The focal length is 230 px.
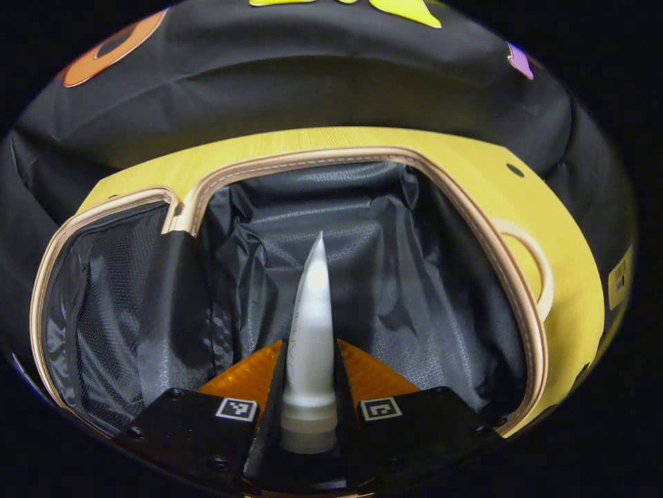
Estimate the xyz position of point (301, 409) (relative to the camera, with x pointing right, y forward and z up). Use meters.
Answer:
(-0.012, 0.076, -0.086)

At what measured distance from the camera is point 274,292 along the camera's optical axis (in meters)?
0.16

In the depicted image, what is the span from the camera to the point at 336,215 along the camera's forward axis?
0.690 feet

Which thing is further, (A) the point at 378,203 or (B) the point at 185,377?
(A) the point at 378,203

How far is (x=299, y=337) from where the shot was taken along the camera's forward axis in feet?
0.41

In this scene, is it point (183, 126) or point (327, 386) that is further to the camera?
point (183, 126)

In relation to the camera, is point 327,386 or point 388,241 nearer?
point 327,386

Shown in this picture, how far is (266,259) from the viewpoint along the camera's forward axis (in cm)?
17.9

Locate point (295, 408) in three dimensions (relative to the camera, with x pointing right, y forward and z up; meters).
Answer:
(-0.015, 0.076, -0.085)

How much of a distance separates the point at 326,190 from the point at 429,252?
11.5 centimetres

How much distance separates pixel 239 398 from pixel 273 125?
0.41m

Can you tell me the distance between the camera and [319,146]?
31.0 cm

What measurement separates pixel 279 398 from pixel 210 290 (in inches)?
3.60

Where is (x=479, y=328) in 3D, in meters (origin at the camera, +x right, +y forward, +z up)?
(0.113, 0.127, -0.067)

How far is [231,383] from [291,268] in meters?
0.11

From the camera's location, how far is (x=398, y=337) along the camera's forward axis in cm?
15.2

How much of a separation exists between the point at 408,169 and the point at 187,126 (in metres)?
0.37

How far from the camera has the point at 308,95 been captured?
0.28m

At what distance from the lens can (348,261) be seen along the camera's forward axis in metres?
0.18

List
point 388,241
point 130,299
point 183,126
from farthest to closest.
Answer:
point 183,126 → point 388,241 → point 130,299

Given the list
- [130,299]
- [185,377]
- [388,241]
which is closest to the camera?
[185,377]

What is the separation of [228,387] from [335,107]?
43.3 cm

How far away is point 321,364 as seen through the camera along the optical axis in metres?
0.11
